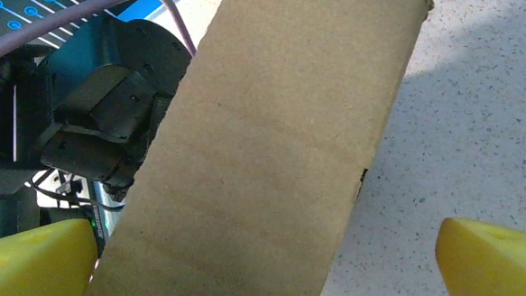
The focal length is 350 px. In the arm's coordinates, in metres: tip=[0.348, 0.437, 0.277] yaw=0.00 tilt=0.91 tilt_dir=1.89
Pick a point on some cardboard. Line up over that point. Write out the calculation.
Cardboard: at (233, 223)
Going straight down, the gripper lands at: (264, 236)
Error right in the image ≈ -0.004 m
Error up in the image ≈ 0.003 m
Image right, in the arm's axes = (cos(yaw), sin(yaw)) = (cos(0.00), sin(0.00)) = (1.000, 0.000)
Image up, in the arm's axes = (-sin(yaw), cos(yaw)) = (0.000, 1.000)
Move = error right * image right + error up * image up = -0.004 * (1.000, 0.000) + 0.003 * (0.000, 1.000) = (-0.004, 0.003) m
Goal = tip + move = (0.348, 0.437) + (-0.004, 0.003) = (0.344, 0.440) m
Length of the move = sqrt((-0.004)^2 + 0.003^2) = 0.005 m
Already lined up (within 0.02 m)? 0.005 < 0.02, so yes
